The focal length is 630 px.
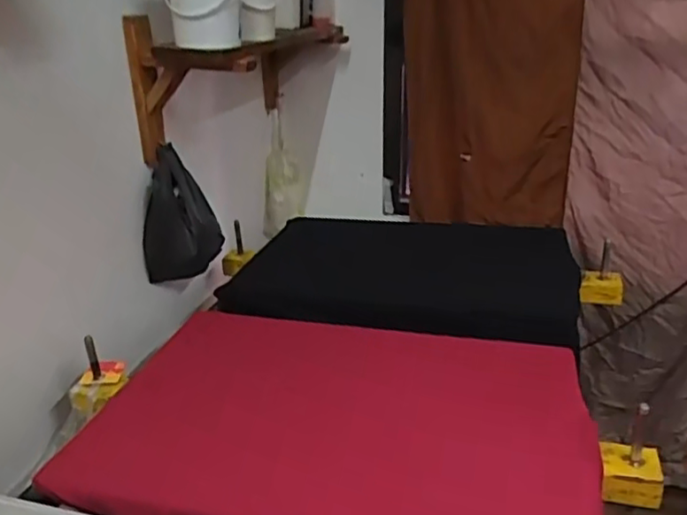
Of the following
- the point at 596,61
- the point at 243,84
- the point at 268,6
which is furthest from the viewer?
the point at 243,84

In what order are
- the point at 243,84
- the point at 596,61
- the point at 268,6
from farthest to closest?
1. the point at 243,84
2. the point at 596,61
3. the point at 268,6

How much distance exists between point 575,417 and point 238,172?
101.9 cm

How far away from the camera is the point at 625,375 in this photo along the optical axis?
150.7 cm

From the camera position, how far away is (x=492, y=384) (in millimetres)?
768

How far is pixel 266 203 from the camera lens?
1.643 metres

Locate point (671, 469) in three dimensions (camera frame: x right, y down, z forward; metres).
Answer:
(0.825, 0.533, 1.580)

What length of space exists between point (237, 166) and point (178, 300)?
1.206 ft

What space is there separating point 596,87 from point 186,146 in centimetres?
89.5

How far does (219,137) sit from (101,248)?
452 mm

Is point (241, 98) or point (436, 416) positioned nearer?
point (436, 416)

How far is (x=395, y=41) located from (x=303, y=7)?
0.226 m

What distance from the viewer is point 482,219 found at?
152.9 centimetres

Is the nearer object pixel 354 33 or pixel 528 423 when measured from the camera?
pixel 528 423

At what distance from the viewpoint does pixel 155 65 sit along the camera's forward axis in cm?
106.4

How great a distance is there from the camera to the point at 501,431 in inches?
29.49

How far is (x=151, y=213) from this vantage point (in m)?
1.164

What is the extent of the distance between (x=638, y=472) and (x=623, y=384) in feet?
2.885

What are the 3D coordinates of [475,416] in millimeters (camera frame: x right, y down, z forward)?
(158, 190, 752)

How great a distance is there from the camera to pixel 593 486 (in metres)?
0.716

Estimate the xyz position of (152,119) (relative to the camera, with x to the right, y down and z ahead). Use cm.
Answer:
(-33.6, -24.4, 110.5)

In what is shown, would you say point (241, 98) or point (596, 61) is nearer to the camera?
point (596, 61)

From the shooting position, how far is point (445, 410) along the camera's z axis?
2.468 feet
